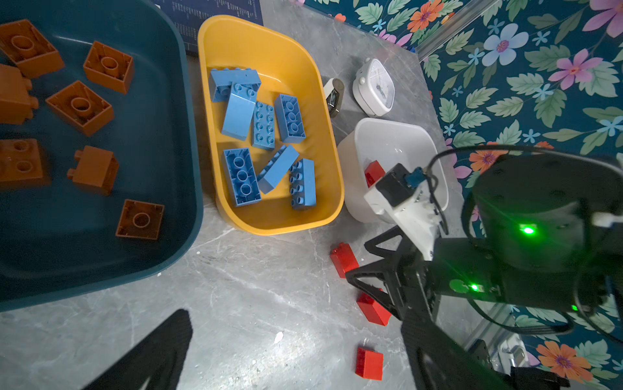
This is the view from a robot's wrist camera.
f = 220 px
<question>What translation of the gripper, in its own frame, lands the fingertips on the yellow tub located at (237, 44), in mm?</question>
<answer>left 86, then up 125, then forward 273</answer>
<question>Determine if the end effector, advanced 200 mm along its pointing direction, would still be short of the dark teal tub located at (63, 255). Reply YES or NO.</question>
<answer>NO</answer>
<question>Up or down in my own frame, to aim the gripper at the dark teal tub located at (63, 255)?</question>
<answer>down</answer>
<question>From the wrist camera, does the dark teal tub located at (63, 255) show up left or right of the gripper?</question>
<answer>left</answer>
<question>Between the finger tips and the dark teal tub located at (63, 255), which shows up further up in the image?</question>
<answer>the dark teal tub located at (63, 255)</answer>
